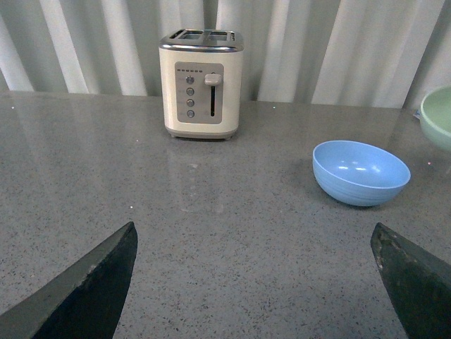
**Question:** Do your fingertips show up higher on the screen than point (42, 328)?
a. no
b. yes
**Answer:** b

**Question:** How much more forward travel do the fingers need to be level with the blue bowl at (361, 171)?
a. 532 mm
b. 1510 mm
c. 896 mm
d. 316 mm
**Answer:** d

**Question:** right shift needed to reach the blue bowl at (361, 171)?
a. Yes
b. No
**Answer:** a

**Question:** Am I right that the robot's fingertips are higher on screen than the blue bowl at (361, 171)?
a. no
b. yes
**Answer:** a

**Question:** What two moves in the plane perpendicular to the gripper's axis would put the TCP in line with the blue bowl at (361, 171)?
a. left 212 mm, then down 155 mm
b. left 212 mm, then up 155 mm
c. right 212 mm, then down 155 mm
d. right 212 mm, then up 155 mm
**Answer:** c

